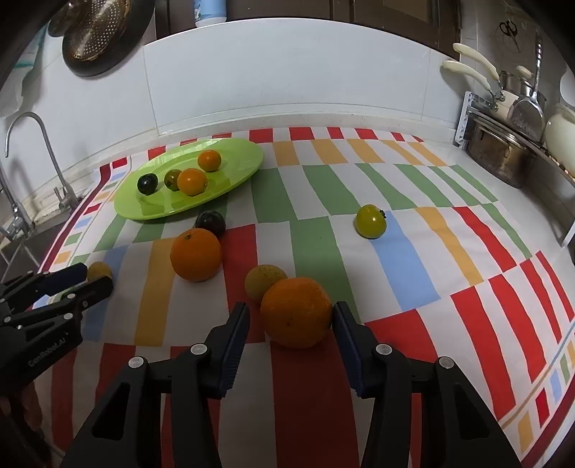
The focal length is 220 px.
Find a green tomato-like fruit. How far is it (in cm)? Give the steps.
Pixel: (371, 221)
Edge pixels: (355, 216), (386, 228)
Apparent size = sqrt((386 - 355)^2 + (228 - 216)^2) = 33 px
Real size: about 2.8 cm
Depth = focal length * real size / apparent size = 220 * 2.8 / 33 = 18.7 cm
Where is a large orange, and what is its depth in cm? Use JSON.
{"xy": [196, 253], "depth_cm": 14.2}
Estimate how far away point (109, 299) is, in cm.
14.3
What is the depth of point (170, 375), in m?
0.063
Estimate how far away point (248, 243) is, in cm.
18.5
